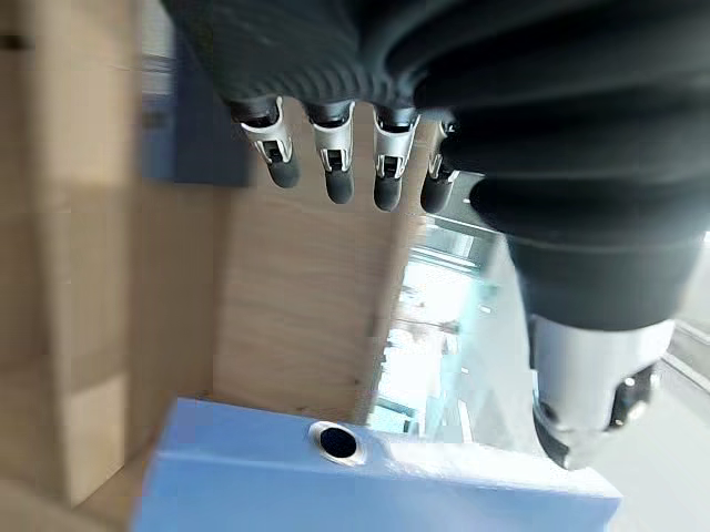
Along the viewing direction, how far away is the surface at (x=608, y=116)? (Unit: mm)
48 mm
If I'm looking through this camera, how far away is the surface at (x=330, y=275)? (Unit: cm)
66.8 cm
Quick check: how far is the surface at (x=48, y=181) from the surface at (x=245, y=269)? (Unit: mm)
363 mm
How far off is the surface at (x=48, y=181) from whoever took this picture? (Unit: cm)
36.7 cm
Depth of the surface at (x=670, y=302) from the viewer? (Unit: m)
0.060 m
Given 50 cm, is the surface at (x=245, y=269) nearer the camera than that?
no
